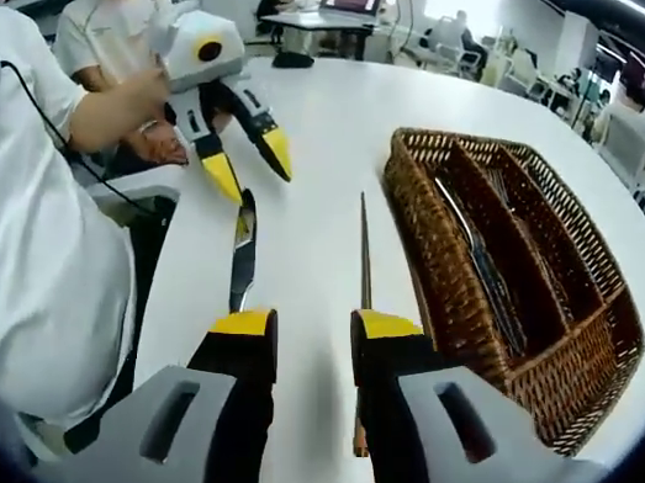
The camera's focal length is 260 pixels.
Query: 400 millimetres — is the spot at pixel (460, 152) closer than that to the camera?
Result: Yes
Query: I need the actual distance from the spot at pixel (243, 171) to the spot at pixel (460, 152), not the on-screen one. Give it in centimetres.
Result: Roughly 23.9 centimetres
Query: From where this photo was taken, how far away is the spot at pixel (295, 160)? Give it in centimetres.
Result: Roughly 27.7 centimetres
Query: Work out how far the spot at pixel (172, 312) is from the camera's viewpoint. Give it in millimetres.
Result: Roughly 162 millimetres
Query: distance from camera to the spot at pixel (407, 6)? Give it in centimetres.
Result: Roughly 233.3 centimetres
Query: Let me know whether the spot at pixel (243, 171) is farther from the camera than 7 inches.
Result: Yes
